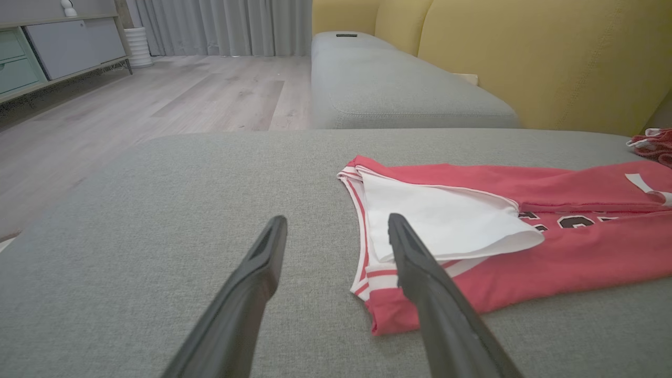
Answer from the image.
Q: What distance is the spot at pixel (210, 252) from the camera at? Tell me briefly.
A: It's roughly 21.8 cm from the lens.
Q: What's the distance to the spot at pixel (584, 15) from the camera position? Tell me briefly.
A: Its depth is about 56.1 cm.
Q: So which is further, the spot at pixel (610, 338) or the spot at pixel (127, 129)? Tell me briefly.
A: It's the spot at pixel (127, 129).
